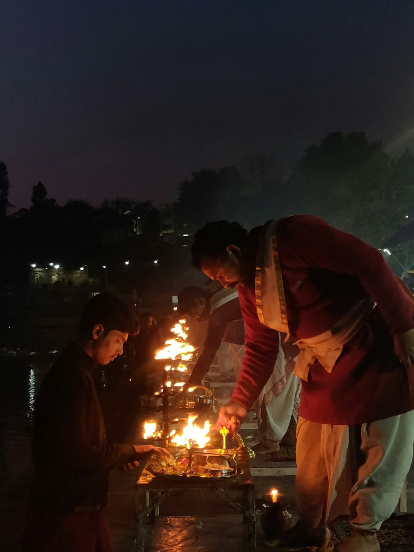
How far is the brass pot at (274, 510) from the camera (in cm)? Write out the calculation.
Edge pixels: (270, 490), (281, 534)
True span ≈ 36.5 cm
Span in the image = sqrt((281 - 270)^2 + (534 - 490)^2) = 45 px
Focal length ≈ 510 px
Distance = focal length * true span / span in the image = 510 * 36.5 / 45 = 413.7 cm
